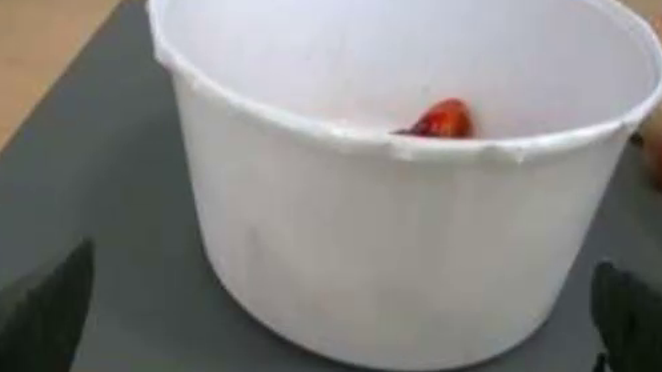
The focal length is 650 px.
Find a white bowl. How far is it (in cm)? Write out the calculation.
Location: (398, 254)
Edge pixels: (149, 10), (582, 237)
Apparent span = sqrt((582 - 149)**2 + (237 - 10)**2) = 489 px
Actual span ~ 20.1 cm
Depth = focal length * actual span / apparent span = 650 * 20.1 / 489 = 26.7 cm
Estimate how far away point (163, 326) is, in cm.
30.6
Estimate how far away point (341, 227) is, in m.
0.248
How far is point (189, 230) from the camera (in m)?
0.358
